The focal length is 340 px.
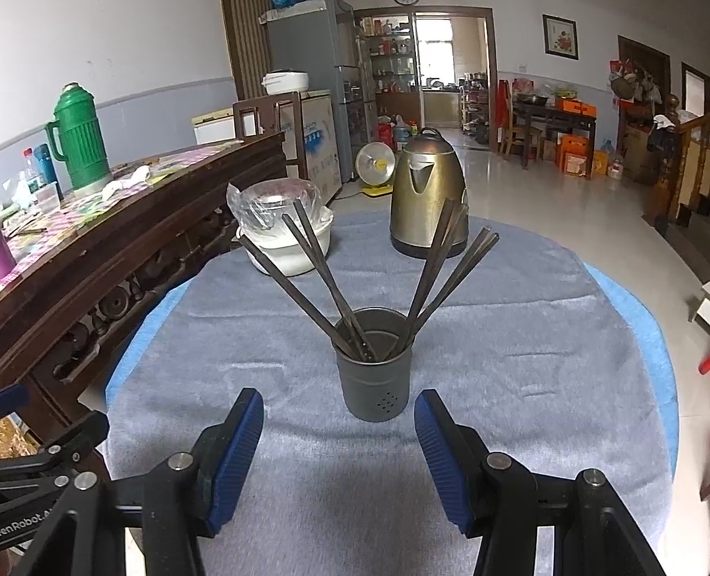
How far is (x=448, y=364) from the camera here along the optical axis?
412mm

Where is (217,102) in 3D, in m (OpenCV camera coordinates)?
(-0.940, -1.324, 2.005)

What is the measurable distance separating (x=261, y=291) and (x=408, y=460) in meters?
0.39

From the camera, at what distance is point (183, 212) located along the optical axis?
0.63 m

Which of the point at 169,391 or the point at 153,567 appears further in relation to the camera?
the point at 169,391

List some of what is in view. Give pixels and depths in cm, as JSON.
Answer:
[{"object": "brass kettle", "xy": [427, 195], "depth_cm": 56.7}, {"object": "grey holder", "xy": [375, 377], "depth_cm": 30.6}]

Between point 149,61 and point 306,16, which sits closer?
point 149,61

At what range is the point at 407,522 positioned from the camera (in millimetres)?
252

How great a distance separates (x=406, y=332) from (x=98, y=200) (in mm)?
705

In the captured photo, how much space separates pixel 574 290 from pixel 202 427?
611mm

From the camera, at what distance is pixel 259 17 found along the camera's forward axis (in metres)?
2.22

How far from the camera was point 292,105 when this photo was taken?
150.5 cm

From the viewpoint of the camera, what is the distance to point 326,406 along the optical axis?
0.37 metres

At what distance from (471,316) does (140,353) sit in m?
0.52

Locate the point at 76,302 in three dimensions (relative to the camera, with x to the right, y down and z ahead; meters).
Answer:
(-0.435, 0.016, 0.403)

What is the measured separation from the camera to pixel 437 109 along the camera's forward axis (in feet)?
14.38

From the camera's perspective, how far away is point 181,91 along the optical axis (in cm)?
165.0

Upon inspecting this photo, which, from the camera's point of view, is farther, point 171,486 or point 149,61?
point 149,61
